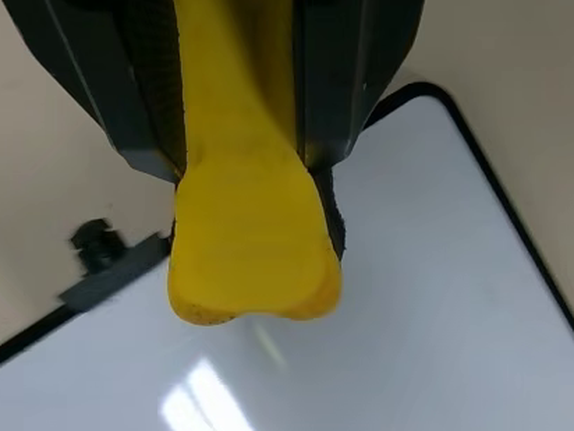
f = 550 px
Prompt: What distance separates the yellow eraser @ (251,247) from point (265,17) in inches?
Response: 1.5 in

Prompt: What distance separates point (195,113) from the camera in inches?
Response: 3.5 in

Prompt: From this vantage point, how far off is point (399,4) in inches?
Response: 2.5 in

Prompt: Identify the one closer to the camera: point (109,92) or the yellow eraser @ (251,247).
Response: Point (109,92)

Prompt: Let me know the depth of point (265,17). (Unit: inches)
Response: 3.4 in

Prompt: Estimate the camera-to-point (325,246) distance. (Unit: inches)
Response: 3.6 in

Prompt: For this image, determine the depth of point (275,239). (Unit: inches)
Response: 3.6 in

